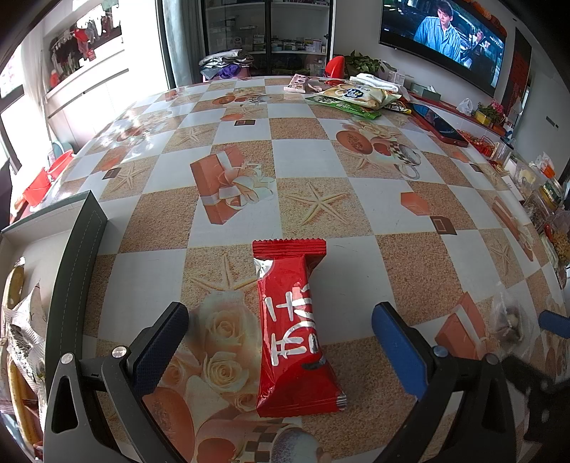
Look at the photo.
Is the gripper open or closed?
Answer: The gripper is open.
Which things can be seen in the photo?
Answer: Red packet, patterned table, open box, snack bags, television, jars
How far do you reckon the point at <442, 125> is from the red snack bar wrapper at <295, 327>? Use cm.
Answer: Roughly 43.1 cm
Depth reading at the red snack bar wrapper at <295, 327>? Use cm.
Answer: Roughly 8.9 cm
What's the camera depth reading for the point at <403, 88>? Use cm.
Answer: Roughly 36.6 cm
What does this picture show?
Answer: A gripper with two black fingers reaches over a patterned tabletop toward a red packet with white lettering, with snack bags and a lit screen in the background.
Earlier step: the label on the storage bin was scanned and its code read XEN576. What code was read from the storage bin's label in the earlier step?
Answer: The code read from the label was XEN576.
